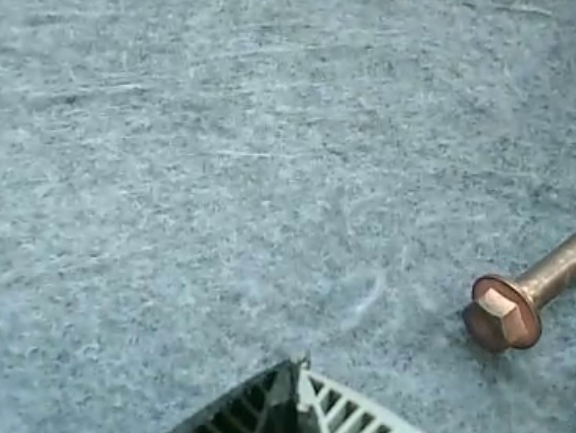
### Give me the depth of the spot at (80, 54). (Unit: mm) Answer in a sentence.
Along the camera's viewing axis, the spot at (80, 54) is 205 mm out.

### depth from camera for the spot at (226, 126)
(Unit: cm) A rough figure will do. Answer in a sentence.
The depth of the spot at (226, 126) is 20 cm.

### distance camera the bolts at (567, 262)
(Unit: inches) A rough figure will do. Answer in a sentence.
The estimated depth of the bolts at (567, 262) from the camera is 7 in.

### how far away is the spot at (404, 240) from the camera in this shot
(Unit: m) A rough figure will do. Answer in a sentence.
Measured from the camera, the spot at (404, 240) is 0.19 m away.

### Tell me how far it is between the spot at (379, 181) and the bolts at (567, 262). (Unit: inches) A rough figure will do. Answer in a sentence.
The real-world distance between the spot at (379, 181) and the bolts at (567, 262) is approximately 2 in.

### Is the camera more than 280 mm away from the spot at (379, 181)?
no

